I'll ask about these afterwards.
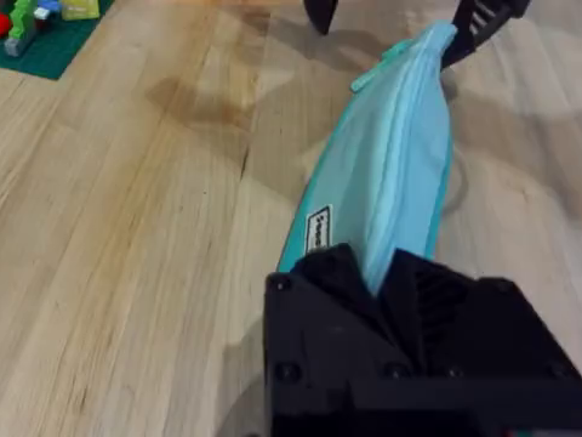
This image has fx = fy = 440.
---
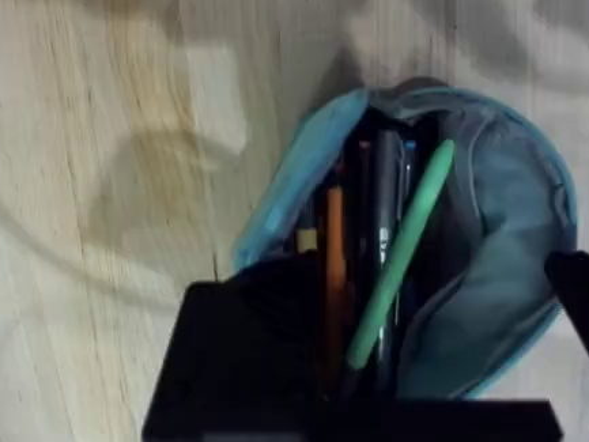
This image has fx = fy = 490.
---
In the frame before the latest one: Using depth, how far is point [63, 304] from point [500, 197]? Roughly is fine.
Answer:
30 cm
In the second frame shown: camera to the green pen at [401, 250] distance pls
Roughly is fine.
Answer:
23 cm
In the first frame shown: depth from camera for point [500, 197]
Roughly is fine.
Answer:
34 cm
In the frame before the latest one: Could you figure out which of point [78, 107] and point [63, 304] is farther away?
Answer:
point [78, 107]
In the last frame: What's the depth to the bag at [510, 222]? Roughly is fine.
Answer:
21 cm
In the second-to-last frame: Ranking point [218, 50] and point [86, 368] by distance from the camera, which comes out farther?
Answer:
point [218, 50]
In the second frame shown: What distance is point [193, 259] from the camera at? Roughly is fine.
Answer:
27 cm
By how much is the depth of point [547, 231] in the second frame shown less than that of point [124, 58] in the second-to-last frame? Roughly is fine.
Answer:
15 cm
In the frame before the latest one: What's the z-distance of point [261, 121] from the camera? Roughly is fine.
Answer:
33 cm
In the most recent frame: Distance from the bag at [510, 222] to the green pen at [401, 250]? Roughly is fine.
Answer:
5 cm
